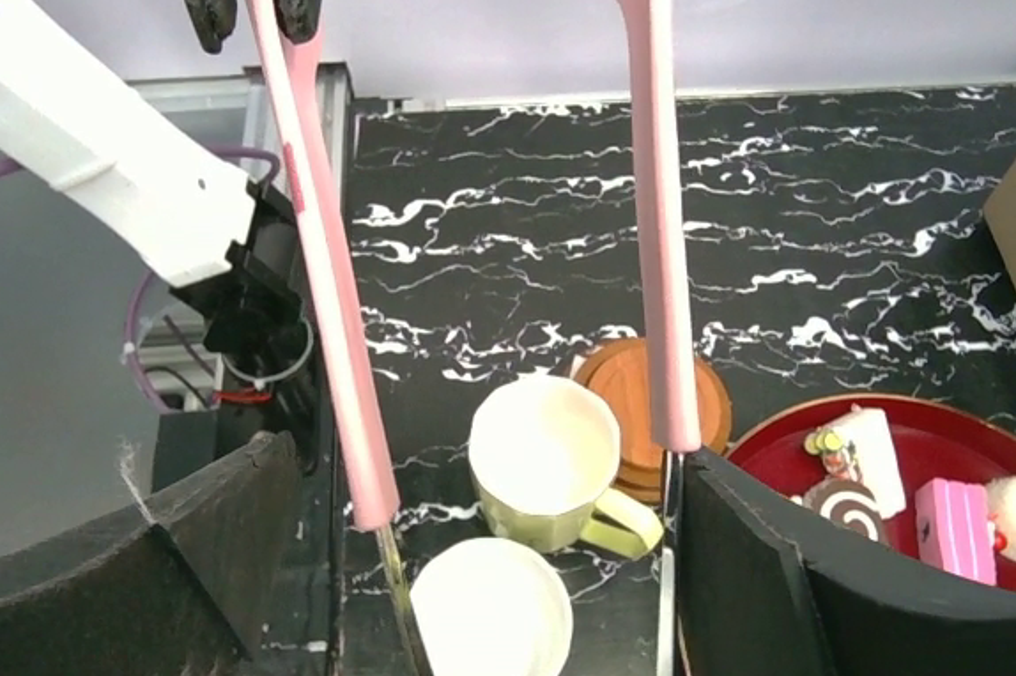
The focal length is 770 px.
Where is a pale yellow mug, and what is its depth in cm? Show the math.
Location: (544, 436)
Endpoints: (481, 510), (619, 450)
Size in the image = √((619 - 481)² + (510 - 450)²) = 150 px
Physical size ≈ 8.2 cm
Depth = focal length × physical size / size in the image = 770 × 8.2 / 150 = 42.1 cm
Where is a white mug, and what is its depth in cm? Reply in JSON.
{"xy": [491, 600], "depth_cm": 42.1}
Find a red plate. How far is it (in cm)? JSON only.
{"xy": [954, 446], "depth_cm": 53.7}
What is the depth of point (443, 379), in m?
0.564
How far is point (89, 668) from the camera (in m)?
0.077
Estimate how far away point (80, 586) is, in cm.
7.7
